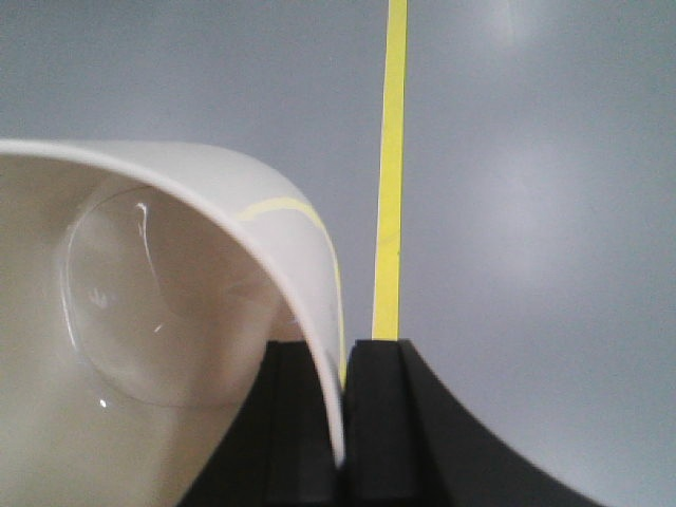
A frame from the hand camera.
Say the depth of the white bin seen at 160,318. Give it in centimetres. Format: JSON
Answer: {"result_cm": 19.0}
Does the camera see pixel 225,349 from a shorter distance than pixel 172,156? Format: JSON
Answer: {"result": false}
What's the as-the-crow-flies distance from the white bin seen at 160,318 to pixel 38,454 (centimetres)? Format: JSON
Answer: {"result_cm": 5.4}
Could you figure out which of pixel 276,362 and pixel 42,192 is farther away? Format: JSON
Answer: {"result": "pixel 42,192"}
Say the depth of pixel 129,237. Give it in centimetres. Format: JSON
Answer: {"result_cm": 17.6}
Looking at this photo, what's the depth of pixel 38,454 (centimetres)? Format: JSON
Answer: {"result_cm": 16.0}
